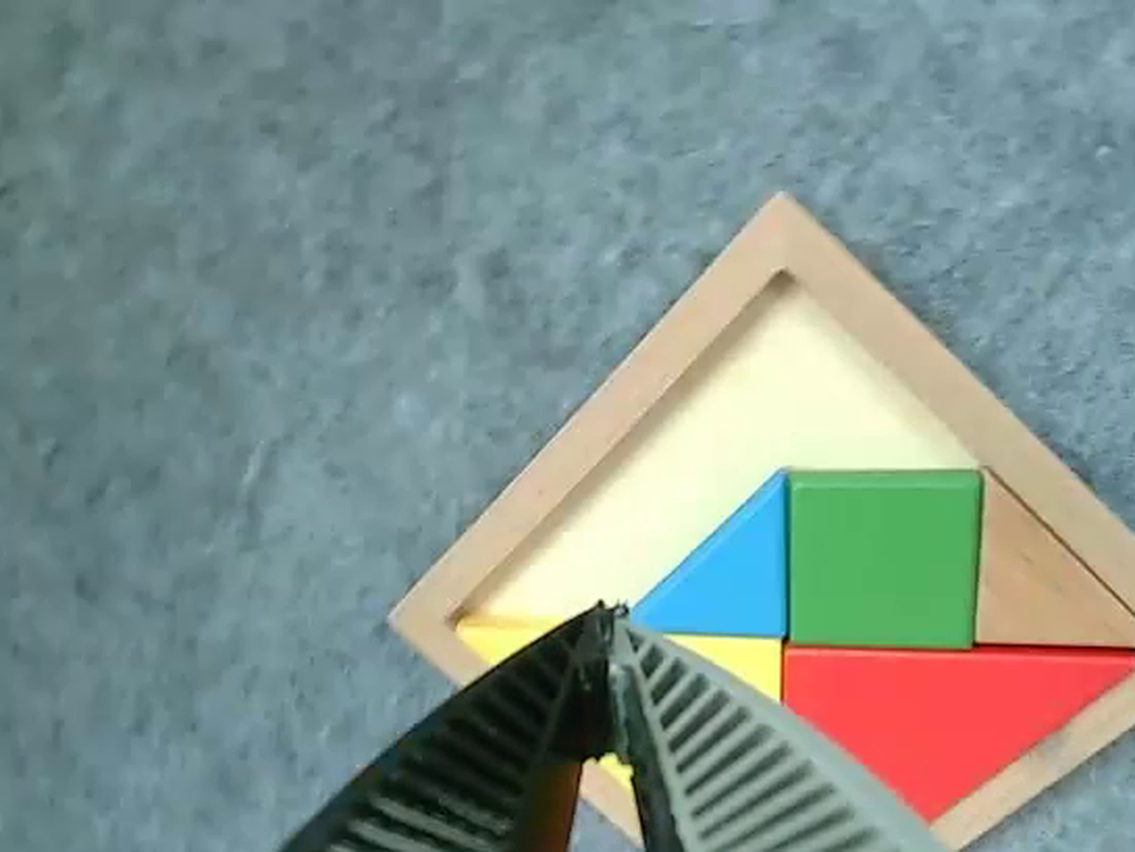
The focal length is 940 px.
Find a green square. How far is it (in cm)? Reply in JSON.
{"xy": [882, 541], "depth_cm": 18.0}
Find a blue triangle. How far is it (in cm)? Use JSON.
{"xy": [730, 587], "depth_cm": 18.7}
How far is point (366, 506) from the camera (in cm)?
20.2
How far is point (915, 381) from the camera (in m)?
0.17
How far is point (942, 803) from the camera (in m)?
0.20
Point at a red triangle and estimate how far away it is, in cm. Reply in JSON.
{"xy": [934, 722], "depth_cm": 18.9}
